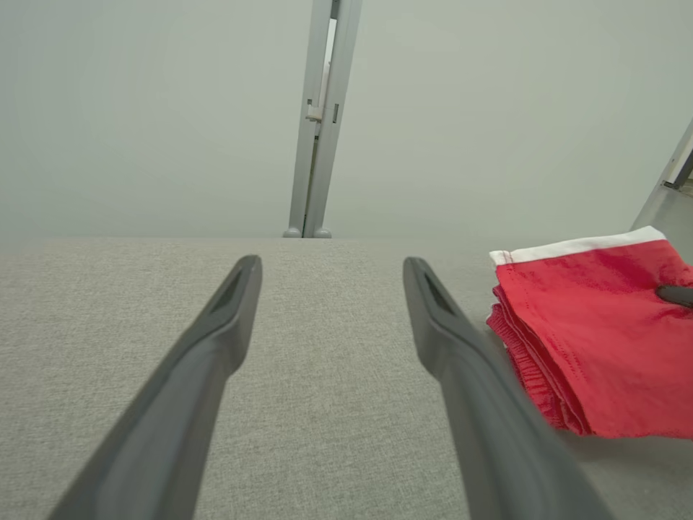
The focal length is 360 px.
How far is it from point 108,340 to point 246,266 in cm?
21.3

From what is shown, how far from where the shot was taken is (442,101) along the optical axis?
2.325 feet

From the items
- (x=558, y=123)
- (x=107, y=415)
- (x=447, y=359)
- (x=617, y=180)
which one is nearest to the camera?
(x=447, y=359)

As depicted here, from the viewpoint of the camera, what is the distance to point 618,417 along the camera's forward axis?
226 millimetres

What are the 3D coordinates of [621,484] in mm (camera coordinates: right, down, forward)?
(176, 144, 233)

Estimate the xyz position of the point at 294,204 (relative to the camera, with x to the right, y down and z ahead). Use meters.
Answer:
(-0.108, -0.119, 0.733)

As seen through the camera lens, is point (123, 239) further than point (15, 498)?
Yes

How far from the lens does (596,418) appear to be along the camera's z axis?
22.5 cm

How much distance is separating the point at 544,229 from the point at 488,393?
104.3 centimetres

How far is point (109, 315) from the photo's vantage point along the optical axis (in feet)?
0.866

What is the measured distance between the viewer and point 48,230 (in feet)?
1.993

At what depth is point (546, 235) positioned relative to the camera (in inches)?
38.26

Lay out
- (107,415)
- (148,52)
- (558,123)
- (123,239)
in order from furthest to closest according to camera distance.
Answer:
(558,123) → (148,52) → (123,239) → (107,415)

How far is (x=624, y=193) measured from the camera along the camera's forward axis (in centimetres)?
99.2

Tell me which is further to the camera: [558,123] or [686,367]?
[558,123]

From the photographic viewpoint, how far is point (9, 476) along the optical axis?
0.527 feet

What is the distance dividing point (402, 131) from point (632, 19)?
0.545 meters

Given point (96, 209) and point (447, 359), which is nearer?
point (447, 359)

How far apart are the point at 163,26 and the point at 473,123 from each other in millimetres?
609

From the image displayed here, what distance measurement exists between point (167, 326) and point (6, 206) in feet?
1.892

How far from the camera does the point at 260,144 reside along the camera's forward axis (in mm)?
649

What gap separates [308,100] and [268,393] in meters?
0.558

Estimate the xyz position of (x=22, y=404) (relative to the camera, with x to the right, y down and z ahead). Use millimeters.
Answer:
(-192, 87, 192)
